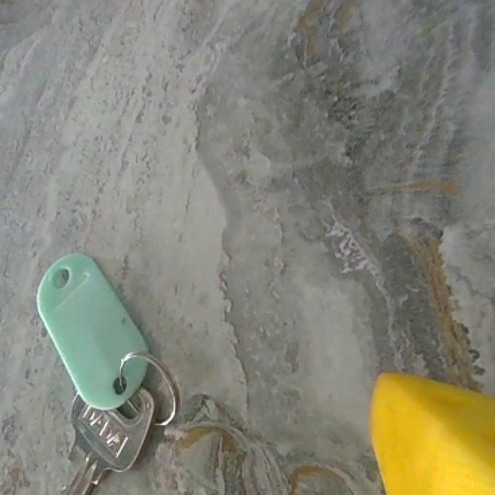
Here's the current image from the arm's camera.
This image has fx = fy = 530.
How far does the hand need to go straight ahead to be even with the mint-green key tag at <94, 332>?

~4.1cm

